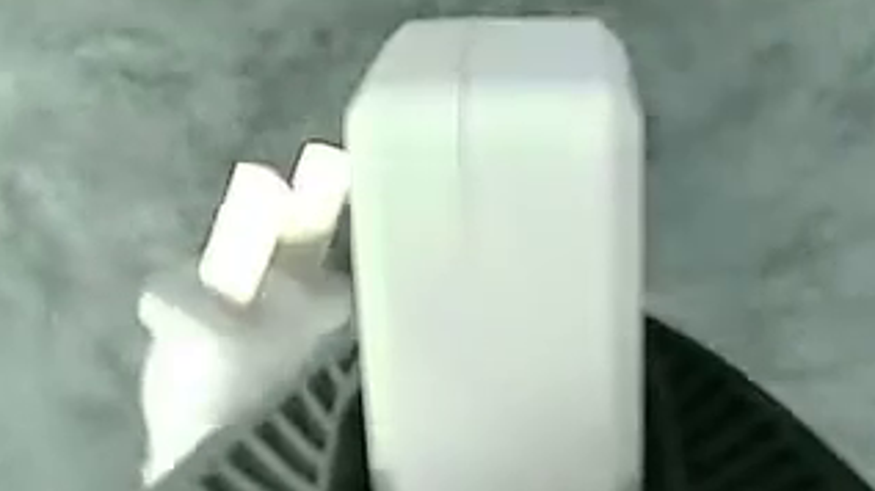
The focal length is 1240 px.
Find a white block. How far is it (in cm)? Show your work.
Location: (492, 191)
Opposite edges: (360, 354), (641, 354)
Size in pixels = 641 - 360 = 281 px
Real size ≈ 2.4 cm
Depth = focal length · real size / size in pixels = 1240 · 2.4 / 281 = 10.6 cm
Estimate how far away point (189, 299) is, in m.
0.127
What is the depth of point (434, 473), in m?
0.108
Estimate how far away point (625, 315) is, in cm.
10.5
